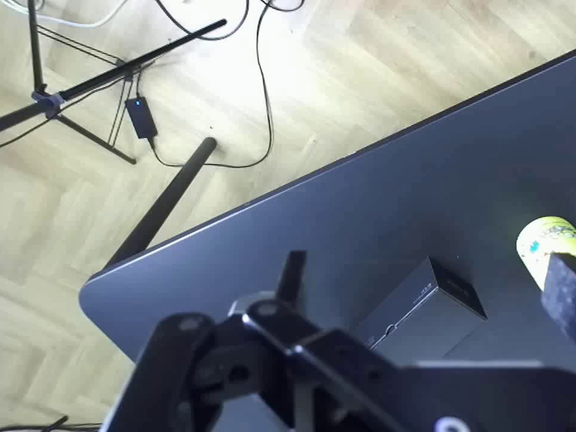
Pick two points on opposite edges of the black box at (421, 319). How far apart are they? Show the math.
Real size ~ 12.0 cm
Opposite edges: (393, 291), (450, 349)
Size in pixels = sqrt((450 - 393)**2 + (349 - 291)**2) = 81 px
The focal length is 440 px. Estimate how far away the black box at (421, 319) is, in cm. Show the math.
Depth = focal length * real size / size in pixels = 440 * 12.0 / 81 = 65.2 cm
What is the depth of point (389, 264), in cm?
67.9
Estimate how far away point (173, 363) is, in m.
0.093
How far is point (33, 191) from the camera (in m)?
1.420
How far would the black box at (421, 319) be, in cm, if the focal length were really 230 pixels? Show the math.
Depth = focal length * real size / size in pixels = 230 * 12.0 / 81 = 34.1 cm
